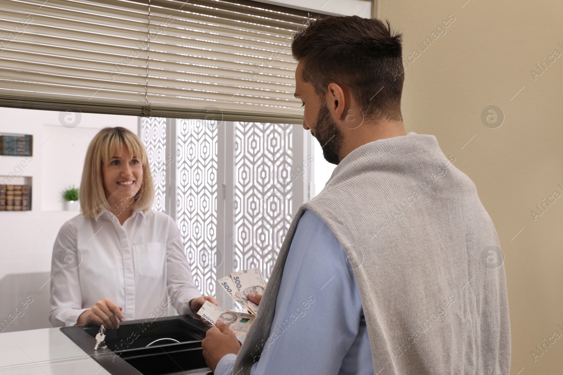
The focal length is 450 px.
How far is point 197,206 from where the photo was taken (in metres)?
1.71

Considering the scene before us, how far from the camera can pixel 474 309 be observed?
3.15 feet

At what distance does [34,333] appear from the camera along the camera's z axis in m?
1.42

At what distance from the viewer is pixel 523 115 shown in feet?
6.58

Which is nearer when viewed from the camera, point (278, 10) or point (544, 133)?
point (278, 10)

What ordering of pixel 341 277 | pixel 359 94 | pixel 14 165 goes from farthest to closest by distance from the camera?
pixel 14 165 → pixel 359 94 → pixel 341 277

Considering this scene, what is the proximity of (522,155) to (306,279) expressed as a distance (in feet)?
5.33

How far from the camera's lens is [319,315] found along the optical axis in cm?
79

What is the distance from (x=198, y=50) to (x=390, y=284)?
1132 millimetres

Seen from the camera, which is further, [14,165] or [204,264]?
[204,264]

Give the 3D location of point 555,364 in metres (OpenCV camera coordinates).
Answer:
(1.24, 0.80, 2.04)

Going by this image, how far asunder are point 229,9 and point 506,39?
3.97 feet

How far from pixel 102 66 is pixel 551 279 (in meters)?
2.05

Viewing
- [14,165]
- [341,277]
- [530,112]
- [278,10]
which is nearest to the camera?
[341,277]

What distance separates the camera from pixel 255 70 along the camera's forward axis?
171cm

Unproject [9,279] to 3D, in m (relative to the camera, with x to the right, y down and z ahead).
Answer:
(-0.83, 0.28, 1.39)

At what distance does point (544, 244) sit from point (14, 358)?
6.86 feet

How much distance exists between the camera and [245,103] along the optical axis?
1.69 m

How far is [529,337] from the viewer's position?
2.02 meters

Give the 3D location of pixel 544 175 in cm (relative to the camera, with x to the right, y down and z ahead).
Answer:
(119, -5, 204)

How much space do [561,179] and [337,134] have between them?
5.07 ft

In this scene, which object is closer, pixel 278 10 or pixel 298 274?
pixel 298 274

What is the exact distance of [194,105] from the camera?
1590 millimetres
